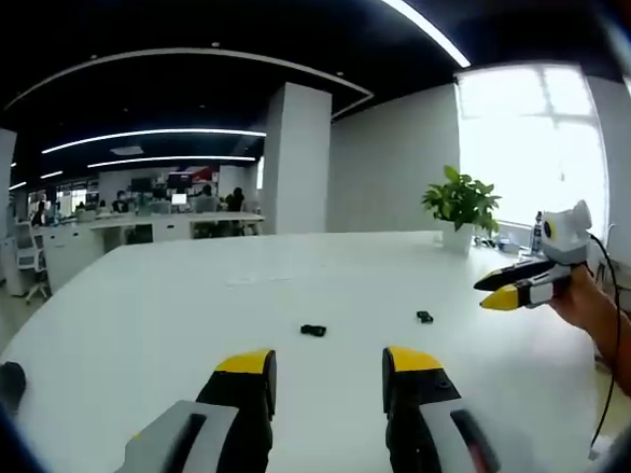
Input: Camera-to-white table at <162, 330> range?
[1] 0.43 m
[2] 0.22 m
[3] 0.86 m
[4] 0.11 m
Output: 2
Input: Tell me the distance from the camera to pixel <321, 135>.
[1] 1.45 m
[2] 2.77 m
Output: 2
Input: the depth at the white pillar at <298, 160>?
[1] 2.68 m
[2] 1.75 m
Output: 1
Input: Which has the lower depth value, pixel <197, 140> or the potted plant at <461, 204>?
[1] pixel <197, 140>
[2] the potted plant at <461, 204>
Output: 2
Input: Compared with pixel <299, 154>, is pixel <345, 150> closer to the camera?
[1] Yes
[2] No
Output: 2
